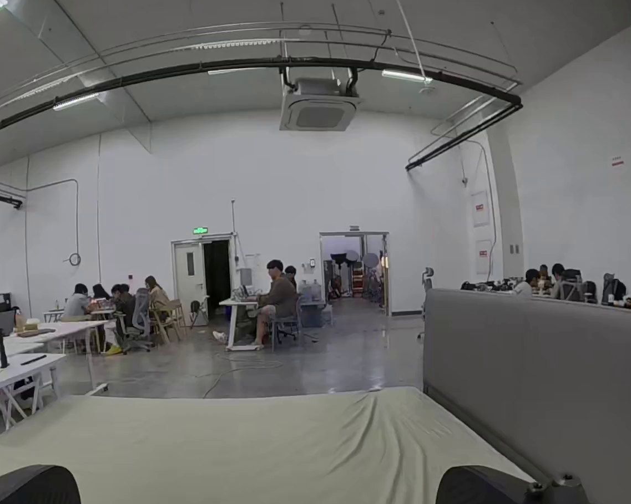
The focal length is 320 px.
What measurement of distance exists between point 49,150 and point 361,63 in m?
8.552

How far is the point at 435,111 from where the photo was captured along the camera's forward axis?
306.02 inches

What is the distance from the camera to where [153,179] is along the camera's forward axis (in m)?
7.075

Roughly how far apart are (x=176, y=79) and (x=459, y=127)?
6.989 metres

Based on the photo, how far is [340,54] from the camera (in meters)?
5.194

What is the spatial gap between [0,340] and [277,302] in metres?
3.675

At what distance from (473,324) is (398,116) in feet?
26.943

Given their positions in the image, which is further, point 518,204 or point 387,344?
point 518,204

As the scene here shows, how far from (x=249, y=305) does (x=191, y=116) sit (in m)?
5.555

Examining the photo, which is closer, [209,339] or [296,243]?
[209,339]

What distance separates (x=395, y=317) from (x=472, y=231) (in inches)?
129.79

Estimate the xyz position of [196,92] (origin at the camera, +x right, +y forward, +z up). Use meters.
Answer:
(-2.478, 6.325, 3.739)

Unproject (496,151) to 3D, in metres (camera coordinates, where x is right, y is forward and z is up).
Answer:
(4.671, 7.225, 2.721)

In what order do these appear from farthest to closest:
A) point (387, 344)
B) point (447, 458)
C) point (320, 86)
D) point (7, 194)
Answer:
point (7, 194) → point (387, 344) → point (320, 86) → point (447, 458)

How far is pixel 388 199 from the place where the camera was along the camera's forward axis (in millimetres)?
7913

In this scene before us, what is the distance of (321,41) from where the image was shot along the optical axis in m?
3.924

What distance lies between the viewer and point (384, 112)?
803.7 cm

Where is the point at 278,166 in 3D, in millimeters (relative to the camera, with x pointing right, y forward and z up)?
(-832, 7571, 2100)

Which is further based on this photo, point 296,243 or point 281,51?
point 296,243

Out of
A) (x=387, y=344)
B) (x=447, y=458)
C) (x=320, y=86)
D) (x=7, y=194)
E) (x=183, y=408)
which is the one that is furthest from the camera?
(x=7, y=194)

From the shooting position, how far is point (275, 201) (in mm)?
7490

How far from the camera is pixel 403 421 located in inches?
44.21

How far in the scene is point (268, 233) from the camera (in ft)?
24.281
